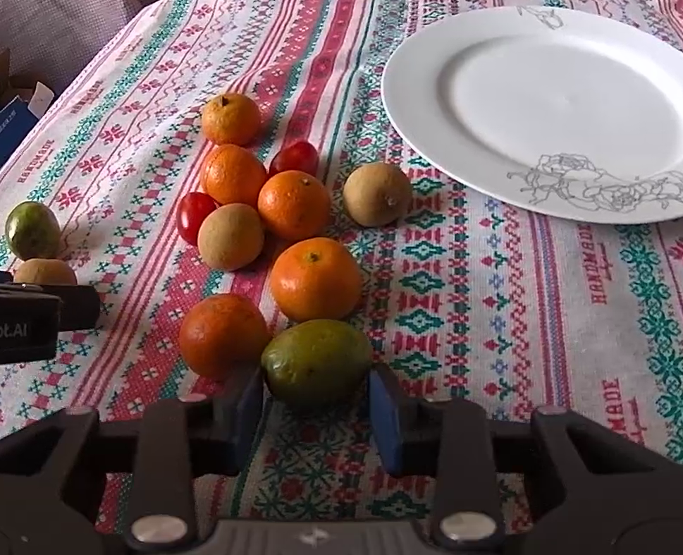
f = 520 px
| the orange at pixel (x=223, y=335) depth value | 17.0 cm |
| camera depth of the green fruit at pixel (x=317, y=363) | 14.2 cm |
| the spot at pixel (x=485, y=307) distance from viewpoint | 18.9 cm |
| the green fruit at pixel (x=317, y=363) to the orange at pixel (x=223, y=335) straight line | 4.3 cm |
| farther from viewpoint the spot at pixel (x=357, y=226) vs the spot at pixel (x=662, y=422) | The spot at pixel (x=357, y=226) |
